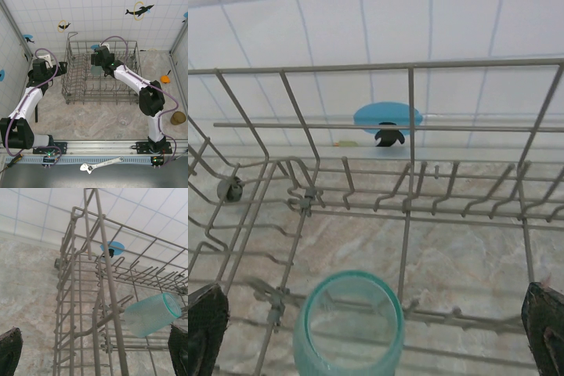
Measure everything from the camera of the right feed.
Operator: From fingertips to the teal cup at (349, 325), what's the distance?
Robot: around 21.8 cm
